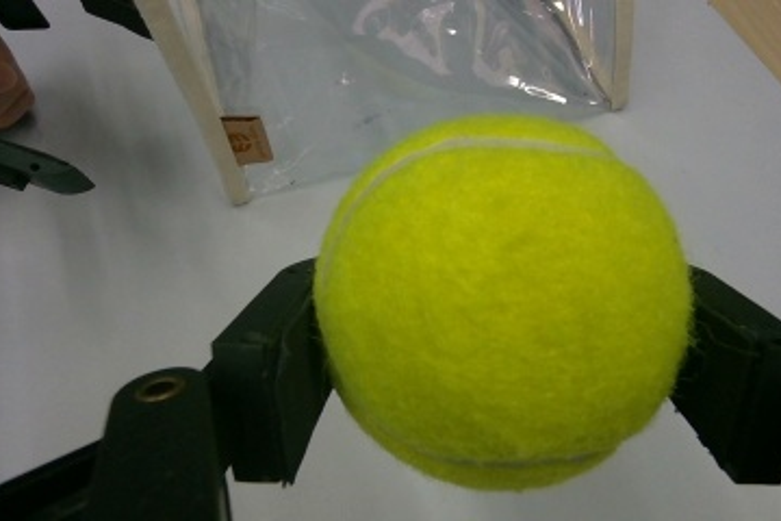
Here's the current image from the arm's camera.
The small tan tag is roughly 1.7 cm across.
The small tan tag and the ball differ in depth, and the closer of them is the ball.
